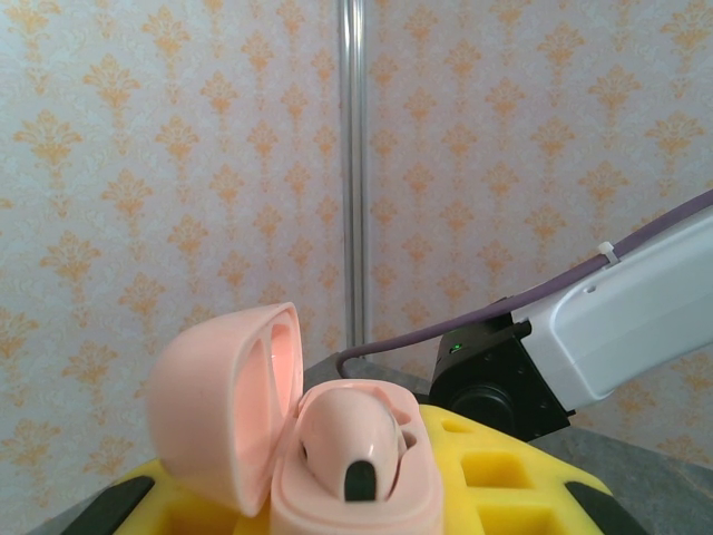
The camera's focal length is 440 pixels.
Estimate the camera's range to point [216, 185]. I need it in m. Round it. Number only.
0.60

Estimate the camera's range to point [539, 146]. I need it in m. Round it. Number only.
0.63

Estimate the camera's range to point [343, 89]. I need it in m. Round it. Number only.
0.78

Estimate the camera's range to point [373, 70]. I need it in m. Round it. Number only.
0.77

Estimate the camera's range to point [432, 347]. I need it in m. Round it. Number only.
0.82

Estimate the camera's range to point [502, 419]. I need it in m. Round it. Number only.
0.22

